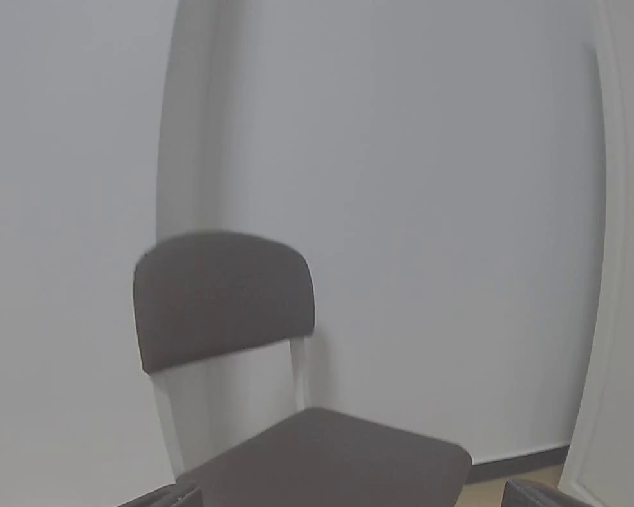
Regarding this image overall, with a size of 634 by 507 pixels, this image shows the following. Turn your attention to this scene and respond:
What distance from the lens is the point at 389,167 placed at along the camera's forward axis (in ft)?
2.869

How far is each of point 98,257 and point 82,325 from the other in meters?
0.135

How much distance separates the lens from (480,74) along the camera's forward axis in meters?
0.886

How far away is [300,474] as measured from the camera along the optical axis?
16.80 inches

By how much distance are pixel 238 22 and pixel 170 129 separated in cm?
46.5

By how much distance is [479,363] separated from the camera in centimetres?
89.6

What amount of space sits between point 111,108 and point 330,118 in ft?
1.691

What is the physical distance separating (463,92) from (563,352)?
2.946 ft

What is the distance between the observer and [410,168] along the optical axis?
87.7cm

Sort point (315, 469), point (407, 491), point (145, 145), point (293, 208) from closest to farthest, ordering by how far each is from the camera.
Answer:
point (407, 491) < point (315, 469) < point (145, 145) < point (293, 208)

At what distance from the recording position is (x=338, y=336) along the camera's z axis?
86.9cm

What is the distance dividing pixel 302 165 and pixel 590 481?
46.37 inches

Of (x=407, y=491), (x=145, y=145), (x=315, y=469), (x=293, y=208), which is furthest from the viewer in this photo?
(x=293, y=208)

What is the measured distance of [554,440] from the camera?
36.07 inches

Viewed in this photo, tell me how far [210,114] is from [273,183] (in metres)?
0.248

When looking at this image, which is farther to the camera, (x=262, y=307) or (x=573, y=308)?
(x=573, y=308)

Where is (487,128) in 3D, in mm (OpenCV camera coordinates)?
(483, -382, 891)

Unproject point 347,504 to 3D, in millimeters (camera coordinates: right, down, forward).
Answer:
(35, 328, 359)

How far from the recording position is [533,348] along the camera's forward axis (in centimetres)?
90.7

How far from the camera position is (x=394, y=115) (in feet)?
2.864

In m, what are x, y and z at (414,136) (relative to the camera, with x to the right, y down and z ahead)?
(0.257, -0.323, 0.877)

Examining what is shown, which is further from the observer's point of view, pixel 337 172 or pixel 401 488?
pixel 337 172

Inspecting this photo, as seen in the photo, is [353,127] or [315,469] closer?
[315,469]
